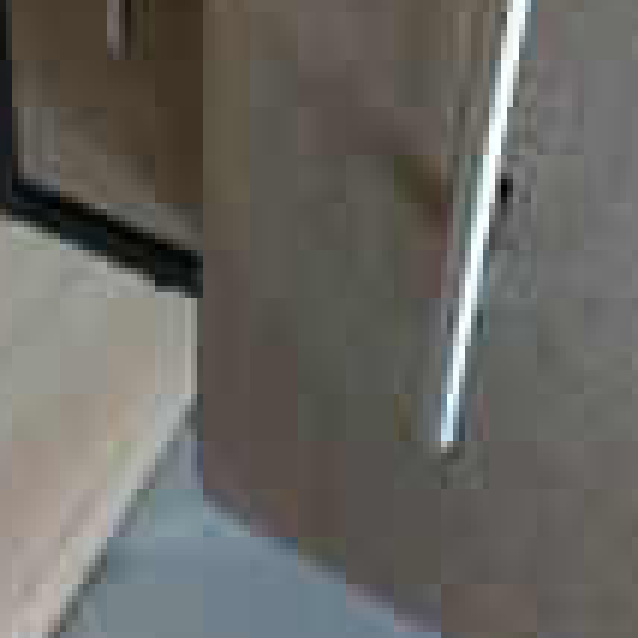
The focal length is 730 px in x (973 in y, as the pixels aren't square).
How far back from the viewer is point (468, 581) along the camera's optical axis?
0.801 ft

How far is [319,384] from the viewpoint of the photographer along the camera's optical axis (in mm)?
248

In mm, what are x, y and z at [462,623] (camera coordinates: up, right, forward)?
(-77, 48, 250)

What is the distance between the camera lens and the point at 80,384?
60.9cm

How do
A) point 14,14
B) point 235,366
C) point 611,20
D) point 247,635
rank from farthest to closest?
1. point 247,635
2. point 14,14
3. point 235,366
4. point 611,20

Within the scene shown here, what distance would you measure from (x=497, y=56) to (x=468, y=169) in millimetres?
21

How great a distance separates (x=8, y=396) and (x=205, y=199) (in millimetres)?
346

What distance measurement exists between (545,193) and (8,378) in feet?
1.435

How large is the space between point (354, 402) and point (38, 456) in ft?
1.343

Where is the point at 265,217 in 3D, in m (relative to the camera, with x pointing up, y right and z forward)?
(0.025, -0.017, 0.239)

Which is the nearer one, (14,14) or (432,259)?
(432,259)

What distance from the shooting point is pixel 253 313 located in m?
0.253

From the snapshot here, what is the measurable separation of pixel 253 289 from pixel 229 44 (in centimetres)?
6.0

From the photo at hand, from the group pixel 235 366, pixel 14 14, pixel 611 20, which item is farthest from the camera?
pixel 14 14

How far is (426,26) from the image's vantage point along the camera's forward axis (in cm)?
19.9

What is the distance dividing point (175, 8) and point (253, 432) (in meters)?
0.190

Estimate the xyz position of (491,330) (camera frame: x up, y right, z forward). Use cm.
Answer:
(-0.3, 5.0, 21.6)

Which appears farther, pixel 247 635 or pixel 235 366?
pixel 247 635

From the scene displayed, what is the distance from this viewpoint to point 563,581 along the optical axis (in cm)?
23.0

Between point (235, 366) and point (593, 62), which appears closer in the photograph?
point (593, 62)

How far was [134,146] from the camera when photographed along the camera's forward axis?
0.411 metres

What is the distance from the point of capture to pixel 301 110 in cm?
22.2

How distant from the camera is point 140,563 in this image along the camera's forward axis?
2.184ft
